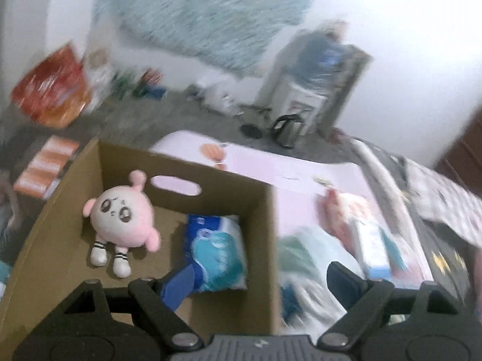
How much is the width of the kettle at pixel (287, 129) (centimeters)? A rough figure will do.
Around 19 cm.
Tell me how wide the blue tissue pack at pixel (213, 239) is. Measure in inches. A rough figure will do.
Around 3 in.
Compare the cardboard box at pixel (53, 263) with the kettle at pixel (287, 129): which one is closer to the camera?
The cardboard box.
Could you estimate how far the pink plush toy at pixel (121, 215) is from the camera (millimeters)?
Around 307 mm.
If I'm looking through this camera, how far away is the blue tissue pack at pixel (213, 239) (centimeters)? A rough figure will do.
Around 36 cm.
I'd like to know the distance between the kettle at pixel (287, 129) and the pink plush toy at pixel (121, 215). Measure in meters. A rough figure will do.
Around 1.40 m.
